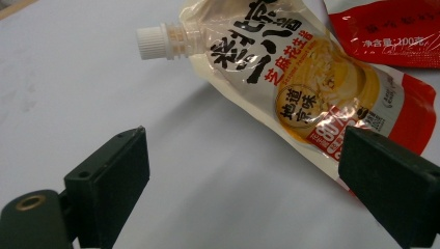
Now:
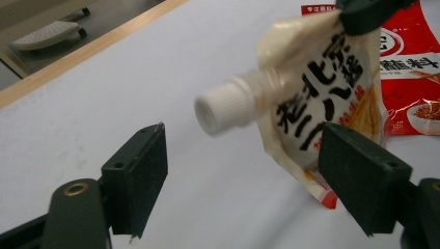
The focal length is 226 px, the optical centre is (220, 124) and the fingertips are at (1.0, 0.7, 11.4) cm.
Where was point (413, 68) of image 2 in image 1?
out of view
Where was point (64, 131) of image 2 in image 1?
[15, 70]
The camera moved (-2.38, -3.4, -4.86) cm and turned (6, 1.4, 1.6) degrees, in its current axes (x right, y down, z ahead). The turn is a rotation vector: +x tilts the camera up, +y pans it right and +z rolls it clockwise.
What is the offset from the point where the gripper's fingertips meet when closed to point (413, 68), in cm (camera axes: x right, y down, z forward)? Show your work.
In image 1: out of view, so can't triangulate
Depth by eye ~ 24.7 cm
Right of the camera ~ 21.4 cm
Down from the camera ~ -6.1 cm
Offset = (right, down, depth) - fingertips = (21.4, -6.1, 24.7) - (1.0, 0.7, 11.4) = (20.4, -6.8, 13.3) cm
Is that point where the fingertips would close? no
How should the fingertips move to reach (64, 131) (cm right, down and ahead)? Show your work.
In image 1: (15, 70)
Lens distortion: small
With the camera's turn undone = (15, 70) rotated by (-6, -1.4, -1.6) degrees = (7, 99)
Shift in x = 7 - 64 = -57 px
Pixels from centre = 7 - 220 = -213 px
Depth = (focal length * move right - pixels from centre * move ahead) / shift = (226 * (-2.38) - (-213) * (-4.86)) / (-57) = (-537.88 - 1035.18) / (-57) = -1573.06 / (-57) = 27.6 cm
Right of the camera ~ -19.2 cm
Down from the camera ~ 0.8 cm
Offset = (right, down, depth) - fingertips = (-19.2, 0.8, 27.6) - (1.0, 0.7, 11.4) = (-20.2, 0.1, 16.2) cm
Is that point where the fingertips would close? no
